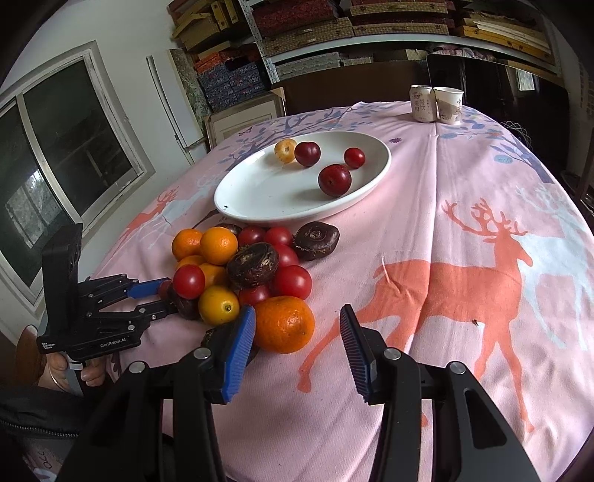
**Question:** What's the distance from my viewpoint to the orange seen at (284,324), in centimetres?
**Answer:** about 13.6 cm

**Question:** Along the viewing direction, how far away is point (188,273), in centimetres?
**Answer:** about 17.3 cm

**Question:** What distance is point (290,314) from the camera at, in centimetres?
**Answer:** about 13.9 cm

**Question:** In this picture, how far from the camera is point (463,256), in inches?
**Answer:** about 6.5 in

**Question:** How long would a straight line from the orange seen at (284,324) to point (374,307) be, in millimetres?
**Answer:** about 71 mm

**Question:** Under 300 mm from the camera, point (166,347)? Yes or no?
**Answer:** yes

